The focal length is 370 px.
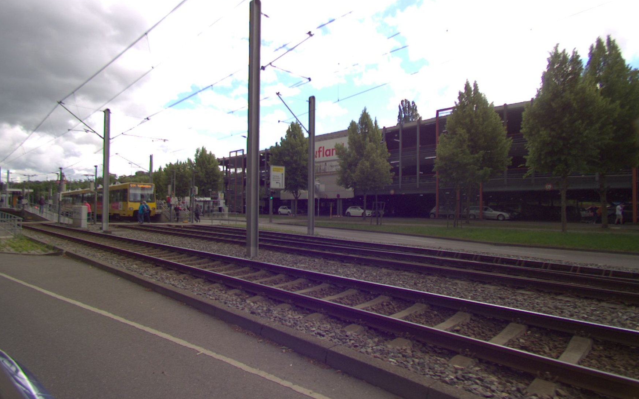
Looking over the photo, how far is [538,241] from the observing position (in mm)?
17958

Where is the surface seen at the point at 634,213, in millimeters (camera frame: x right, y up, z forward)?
(24734, -1099, 28969)

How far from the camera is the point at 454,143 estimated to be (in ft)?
96.5

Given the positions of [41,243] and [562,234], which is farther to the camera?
[562,234]

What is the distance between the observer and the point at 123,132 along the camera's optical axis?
23.3 meters

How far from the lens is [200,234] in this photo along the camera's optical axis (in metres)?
19.2

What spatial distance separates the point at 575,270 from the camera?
27.4ft

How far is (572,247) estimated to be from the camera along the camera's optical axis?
652 inches

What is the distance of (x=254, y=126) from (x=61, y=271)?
5.98m

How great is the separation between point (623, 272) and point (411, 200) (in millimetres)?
57507

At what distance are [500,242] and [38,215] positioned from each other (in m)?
39.8

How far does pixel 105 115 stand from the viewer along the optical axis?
73.9 ft

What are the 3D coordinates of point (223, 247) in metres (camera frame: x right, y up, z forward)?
(-3.29, -1.61, 12.50)

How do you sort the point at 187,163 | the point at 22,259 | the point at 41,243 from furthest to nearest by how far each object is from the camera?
the point at 187,163 > the point at 41,243 > the point at 22,259

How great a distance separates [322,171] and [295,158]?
10.7 metres

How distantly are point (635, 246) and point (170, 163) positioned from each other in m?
67.3

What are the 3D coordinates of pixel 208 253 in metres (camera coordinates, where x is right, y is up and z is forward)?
(-3.09, -1.45, 10.16)

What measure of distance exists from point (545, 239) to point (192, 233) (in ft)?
59.8

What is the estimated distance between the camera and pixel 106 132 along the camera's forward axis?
22.6 metres

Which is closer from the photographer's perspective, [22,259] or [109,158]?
[22,259]

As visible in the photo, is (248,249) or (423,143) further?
(423,143)

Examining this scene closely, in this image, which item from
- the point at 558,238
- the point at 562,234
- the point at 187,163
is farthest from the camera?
the point at 187,163

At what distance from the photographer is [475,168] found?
23.8 m
